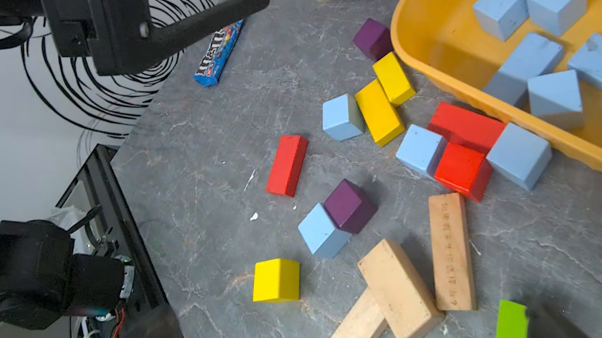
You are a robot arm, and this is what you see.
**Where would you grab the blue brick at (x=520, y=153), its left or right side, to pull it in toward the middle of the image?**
left

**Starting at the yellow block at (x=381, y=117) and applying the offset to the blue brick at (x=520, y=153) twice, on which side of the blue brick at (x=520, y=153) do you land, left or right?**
right

